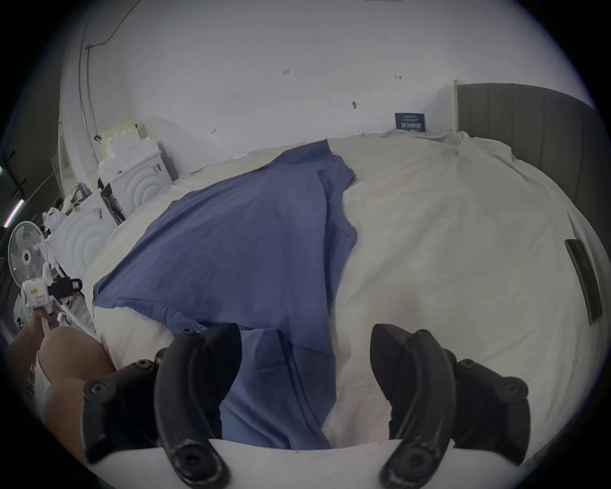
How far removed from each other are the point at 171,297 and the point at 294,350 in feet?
0.650

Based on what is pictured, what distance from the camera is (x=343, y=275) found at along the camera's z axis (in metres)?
0.177

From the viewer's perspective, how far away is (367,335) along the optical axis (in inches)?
4.99

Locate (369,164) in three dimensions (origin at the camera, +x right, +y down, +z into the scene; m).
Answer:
(0.146, -0.184, 0.373)

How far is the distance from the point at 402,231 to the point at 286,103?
1.053 meters

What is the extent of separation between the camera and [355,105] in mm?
772

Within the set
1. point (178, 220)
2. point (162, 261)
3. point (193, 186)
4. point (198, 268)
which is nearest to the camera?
point (198, 268)

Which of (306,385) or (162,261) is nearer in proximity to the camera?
(306,385)

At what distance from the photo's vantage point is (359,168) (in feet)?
1.196

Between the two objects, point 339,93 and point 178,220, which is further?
point 339,93

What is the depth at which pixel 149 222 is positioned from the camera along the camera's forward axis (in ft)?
1.726

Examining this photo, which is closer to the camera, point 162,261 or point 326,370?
point 326,370

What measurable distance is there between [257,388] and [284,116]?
3.875 feet

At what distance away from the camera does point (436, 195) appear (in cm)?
23.3

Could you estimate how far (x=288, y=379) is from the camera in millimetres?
117

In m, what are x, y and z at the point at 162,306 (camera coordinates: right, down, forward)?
(-0.206, 0.088, 0.199)

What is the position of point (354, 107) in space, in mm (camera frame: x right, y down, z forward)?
(269, -748, 778)

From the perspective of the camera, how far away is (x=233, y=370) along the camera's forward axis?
3.22 inches

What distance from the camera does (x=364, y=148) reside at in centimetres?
47.8

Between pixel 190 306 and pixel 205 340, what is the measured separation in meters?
0.162

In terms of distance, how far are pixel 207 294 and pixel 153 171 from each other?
62.07 inches

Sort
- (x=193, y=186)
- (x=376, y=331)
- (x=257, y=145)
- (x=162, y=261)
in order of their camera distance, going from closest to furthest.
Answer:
(x=376, y=331) → (x=162, y=261) → (x=193, y=186) → (x=257, y=145)

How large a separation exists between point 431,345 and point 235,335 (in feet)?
0.351
